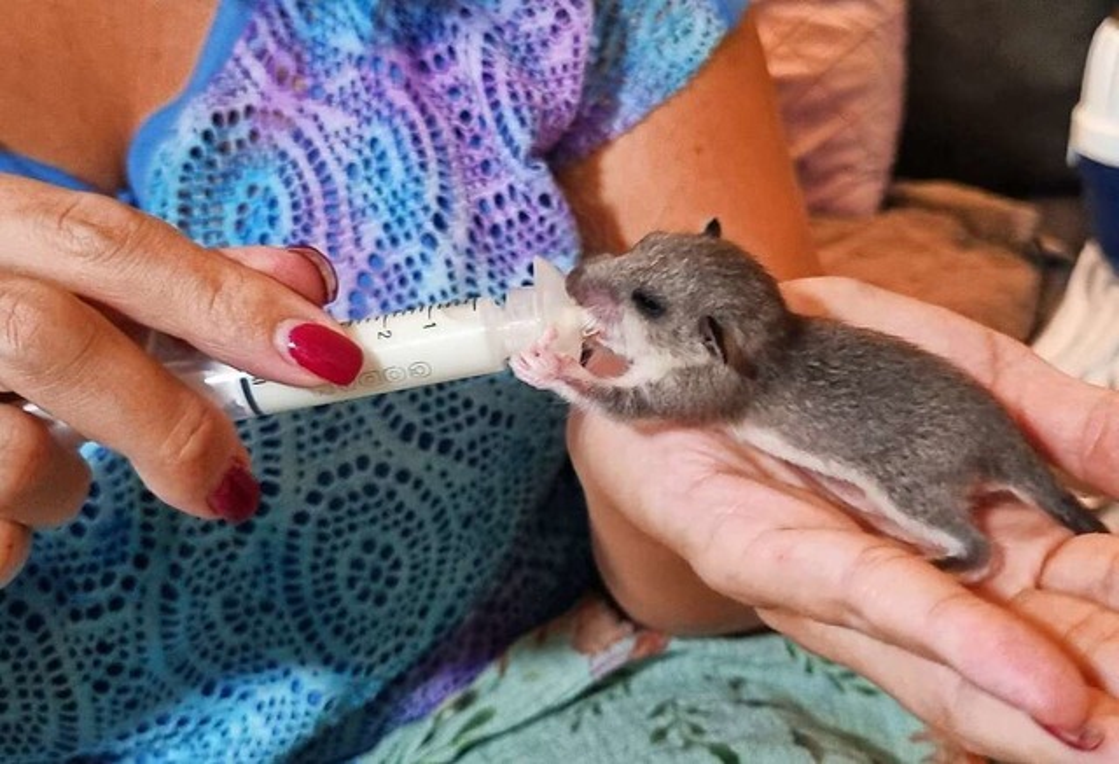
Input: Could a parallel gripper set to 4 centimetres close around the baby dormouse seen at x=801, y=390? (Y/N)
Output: Y
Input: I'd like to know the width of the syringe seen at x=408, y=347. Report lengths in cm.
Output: I'd put it at 1.2 centimetres.
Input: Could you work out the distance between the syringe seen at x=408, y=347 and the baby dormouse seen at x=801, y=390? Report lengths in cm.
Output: About 7.3 centimetres.
